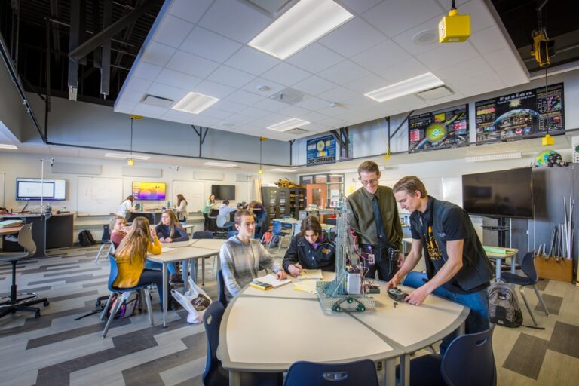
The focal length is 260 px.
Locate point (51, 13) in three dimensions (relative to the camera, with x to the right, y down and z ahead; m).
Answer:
(-3.96, -2.99, 4.38)

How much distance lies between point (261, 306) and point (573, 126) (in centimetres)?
575

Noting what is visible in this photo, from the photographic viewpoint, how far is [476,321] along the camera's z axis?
1631 mm

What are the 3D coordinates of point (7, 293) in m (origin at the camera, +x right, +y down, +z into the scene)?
(-4.20, 1.50, 3.92)

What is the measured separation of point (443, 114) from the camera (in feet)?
19.2

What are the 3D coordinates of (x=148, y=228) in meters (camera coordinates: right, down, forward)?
(-1.68, 0.42, 3.12)

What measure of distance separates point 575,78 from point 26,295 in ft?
29.8

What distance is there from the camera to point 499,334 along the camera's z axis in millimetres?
2805

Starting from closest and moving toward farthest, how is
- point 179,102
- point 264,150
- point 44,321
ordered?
1. point 44,321
2. point 179,102
3. point 264,150

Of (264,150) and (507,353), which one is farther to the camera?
(264,150)

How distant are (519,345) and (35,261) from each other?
27.5ft

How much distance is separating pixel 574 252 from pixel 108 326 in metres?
7.07

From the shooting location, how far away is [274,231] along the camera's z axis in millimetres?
7184

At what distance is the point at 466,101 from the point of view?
18.0ft

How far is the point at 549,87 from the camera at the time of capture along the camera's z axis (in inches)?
179

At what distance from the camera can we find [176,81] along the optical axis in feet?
12.9

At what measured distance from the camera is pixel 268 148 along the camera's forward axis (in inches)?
379

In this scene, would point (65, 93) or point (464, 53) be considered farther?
point (65, 93)

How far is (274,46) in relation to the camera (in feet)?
9.88

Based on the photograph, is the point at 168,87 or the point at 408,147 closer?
the point at 168,87

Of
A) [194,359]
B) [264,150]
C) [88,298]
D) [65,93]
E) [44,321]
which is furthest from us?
[264,150]

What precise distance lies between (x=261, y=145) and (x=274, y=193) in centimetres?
237

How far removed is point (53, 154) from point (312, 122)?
7.08 metres
